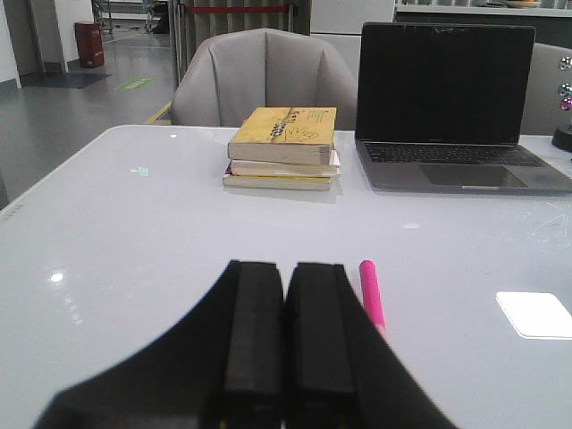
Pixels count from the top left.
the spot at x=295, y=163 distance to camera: 61.9cm
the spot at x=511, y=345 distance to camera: 35.8cm
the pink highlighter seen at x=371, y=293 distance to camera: 39.5cm
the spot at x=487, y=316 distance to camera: 38.9cm
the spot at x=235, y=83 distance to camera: 114.1cm
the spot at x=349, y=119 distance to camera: 110.0cm
